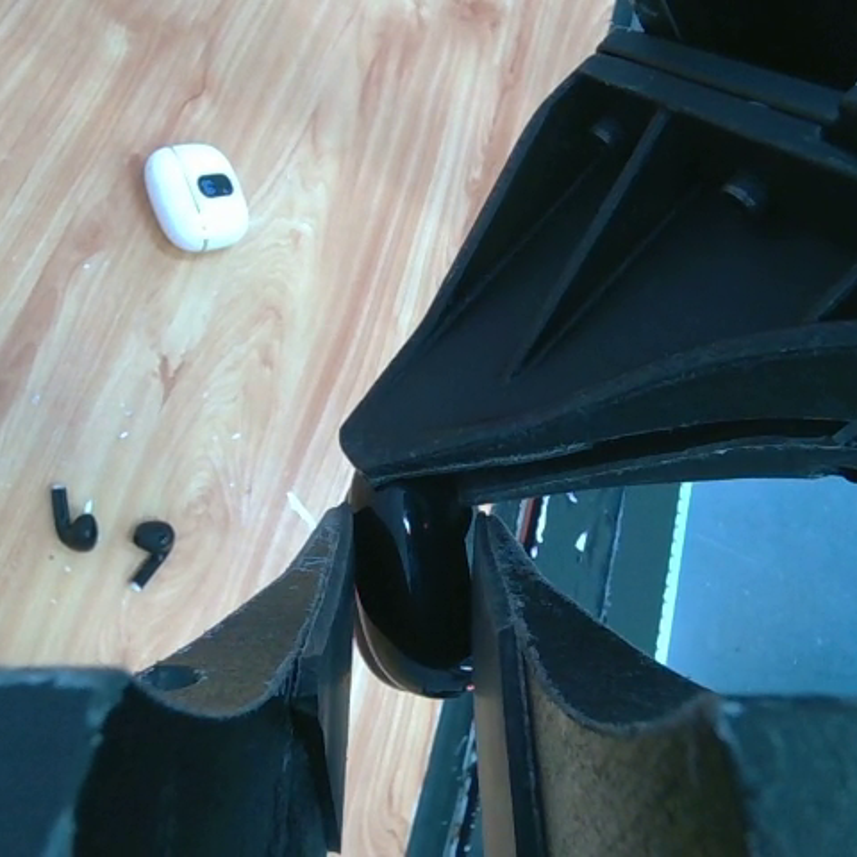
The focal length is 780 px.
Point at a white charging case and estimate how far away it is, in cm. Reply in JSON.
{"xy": [197, 200], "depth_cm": 37.7}
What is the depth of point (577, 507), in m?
0.507
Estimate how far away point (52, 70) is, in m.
0.375
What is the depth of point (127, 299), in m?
0.374
